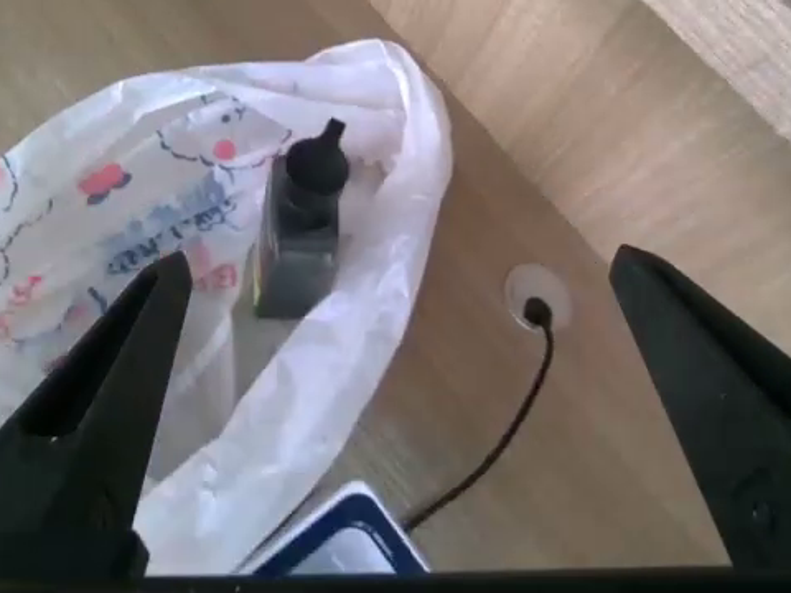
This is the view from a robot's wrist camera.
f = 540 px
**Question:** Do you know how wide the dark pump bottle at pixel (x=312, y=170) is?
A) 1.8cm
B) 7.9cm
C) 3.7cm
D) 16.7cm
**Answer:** C

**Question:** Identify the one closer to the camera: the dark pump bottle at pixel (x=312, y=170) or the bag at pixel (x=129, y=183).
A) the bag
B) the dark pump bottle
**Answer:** B

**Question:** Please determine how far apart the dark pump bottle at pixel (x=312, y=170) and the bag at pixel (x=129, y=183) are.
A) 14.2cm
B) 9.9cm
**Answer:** A

